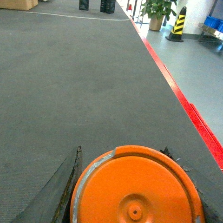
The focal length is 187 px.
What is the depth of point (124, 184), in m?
0.065
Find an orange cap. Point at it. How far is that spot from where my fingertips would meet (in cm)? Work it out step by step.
Where the fingertips would meet: at (110, 157), depth ~ 10.1 cm
Orange cap: at (135, 188), depth ~ 6.4 cm
Ahead = object depth - fingertip depth = 6.4 - 10.1 = -3.7 cm
Right of the fingertips ~ 0.5 cm
Down from the fingertips ~ 0.3 cm
Distance = sqrt(ahead**2 + right**2 + down**2) = sqrt((-3.7)**2 + 0.5**2 + 0.3**2) = 3.7 cm
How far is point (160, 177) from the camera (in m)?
0.069
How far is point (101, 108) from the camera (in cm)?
47.2
